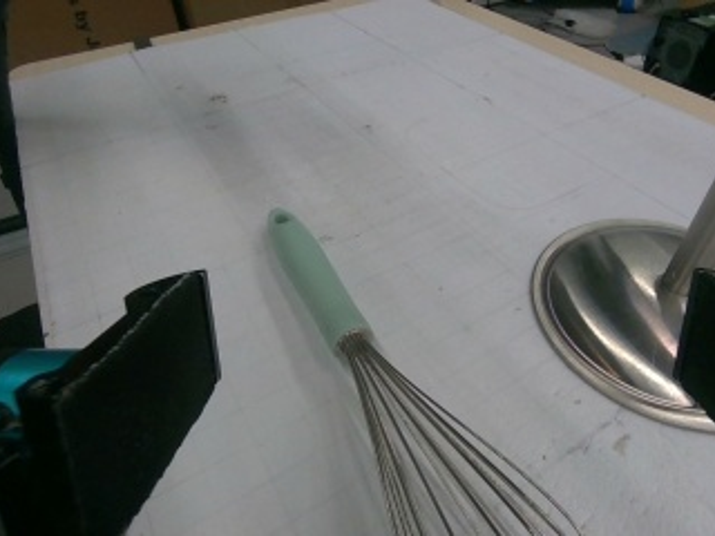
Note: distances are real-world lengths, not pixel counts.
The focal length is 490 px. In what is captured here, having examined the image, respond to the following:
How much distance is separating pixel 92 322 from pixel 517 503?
0.235 meters

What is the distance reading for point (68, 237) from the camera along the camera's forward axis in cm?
33.3

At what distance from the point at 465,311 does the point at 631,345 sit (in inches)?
3.28

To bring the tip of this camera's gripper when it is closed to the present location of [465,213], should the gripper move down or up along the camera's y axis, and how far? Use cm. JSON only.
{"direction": "up", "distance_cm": 4.3}

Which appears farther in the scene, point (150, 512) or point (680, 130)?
point (680, 130)

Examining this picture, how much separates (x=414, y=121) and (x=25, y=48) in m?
1.792

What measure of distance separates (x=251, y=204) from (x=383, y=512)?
225mm

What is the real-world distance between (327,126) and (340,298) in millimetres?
223

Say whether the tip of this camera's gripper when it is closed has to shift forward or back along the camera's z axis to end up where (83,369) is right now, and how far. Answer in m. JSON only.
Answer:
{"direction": "back", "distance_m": 0.050}

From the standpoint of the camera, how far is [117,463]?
64 millimetres

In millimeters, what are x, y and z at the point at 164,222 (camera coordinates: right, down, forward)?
(-130, -31, 338)

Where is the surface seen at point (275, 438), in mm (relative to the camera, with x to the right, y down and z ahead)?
(-36, 76, 218)

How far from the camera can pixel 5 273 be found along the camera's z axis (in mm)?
1278

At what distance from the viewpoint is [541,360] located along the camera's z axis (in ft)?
0.770

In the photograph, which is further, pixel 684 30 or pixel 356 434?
pixel 684 30

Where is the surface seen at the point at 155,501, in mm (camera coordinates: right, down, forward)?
(-82, 95, 203)

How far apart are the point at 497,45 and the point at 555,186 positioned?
0.273 m

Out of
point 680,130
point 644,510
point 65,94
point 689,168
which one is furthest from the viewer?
point 65,94

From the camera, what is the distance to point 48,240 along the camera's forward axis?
13.12 inches

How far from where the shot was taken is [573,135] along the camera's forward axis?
38.6 centimetres

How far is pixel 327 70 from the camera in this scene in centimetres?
50.7

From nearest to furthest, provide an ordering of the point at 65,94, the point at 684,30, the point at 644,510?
the point at 644,510 < the point at 65,94 < the point at 684,30

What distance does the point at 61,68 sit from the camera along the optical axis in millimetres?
553

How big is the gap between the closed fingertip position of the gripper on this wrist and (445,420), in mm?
125

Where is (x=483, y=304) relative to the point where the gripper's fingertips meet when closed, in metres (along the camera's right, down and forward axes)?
(0.053, 0.014, 0.152)

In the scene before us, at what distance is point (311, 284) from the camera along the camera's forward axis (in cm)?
25.5

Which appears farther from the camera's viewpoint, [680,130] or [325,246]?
[680,130]
